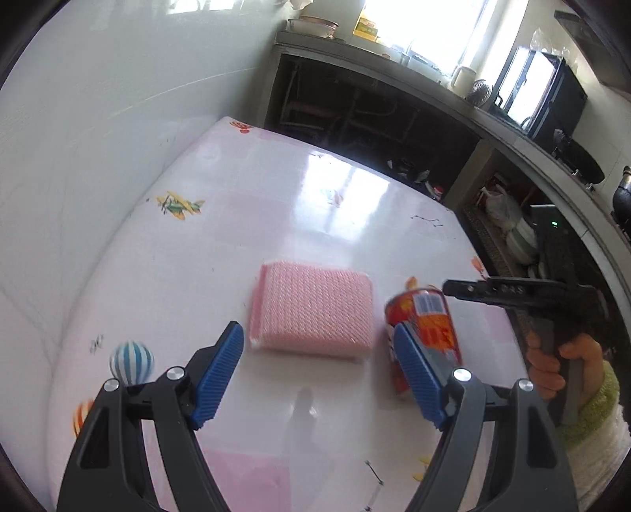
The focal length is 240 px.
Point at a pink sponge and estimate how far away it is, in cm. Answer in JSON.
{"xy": [313, 313], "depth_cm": 19.4}
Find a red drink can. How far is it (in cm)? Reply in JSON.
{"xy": [428, 323], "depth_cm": 17.9}
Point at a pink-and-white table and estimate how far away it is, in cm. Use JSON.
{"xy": [316, 212], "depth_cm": 33.2}
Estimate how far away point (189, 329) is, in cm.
18.1
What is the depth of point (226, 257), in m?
0.239
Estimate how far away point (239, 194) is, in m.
0.310
